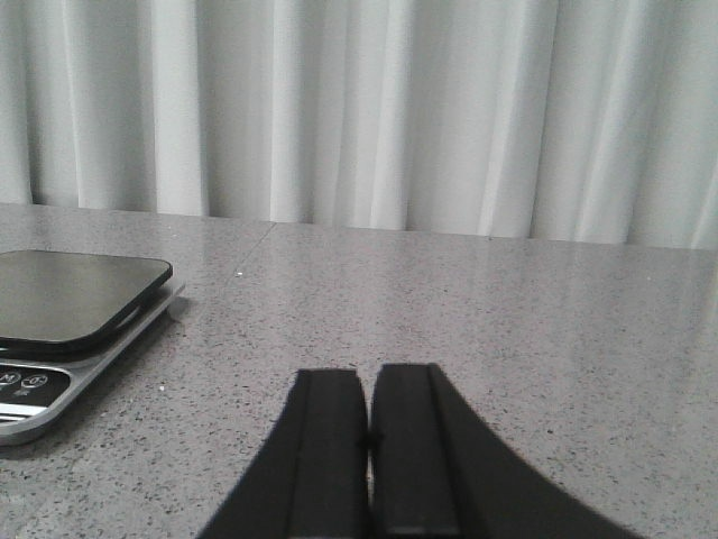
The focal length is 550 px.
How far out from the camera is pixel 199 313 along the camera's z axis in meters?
0.43

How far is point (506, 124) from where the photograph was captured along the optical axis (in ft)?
2.19

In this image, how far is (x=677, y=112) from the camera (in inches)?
26.42

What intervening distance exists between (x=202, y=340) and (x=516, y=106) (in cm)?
46.8

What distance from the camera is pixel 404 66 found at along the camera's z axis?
656 mm

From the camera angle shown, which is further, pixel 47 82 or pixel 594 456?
pixel 47 82

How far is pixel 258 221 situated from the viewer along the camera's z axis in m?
0.72

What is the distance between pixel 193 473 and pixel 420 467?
22.1 cm

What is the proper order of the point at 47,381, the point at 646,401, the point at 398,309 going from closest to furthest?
the point at 47,381, the point at 646,401, the point at 398,309

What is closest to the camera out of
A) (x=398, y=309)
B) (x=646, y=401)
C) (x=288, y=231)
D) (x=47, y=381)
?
(x=47, y=381)

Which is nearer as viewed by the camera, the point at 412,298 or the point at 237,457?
the point at 237,457

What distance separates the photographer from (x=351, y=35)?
0.67 metres

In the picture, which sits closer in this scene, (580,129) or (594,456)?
(594,456)

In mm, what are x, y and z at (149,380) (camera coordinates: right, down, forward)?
(-126, 75, 339)

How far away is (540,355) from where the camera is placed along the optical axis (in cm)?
40.8

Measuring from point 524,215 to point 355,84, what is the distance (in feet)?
0.89

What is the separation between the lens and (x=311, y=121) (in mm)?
699

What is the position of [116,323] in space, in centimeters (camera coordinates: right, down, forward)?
(-14.4, 4.1, 33.5)

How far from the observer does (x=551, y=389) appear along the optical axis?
1.192 ft

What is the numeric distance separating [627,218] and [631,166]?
0.221 feet

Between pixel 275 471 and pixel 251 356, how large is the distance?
311mm

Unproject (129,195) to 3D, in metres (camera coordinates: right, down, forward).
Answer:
(-0.306, -0.082, 0.752)

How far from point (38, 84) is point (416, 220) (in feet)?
1.69
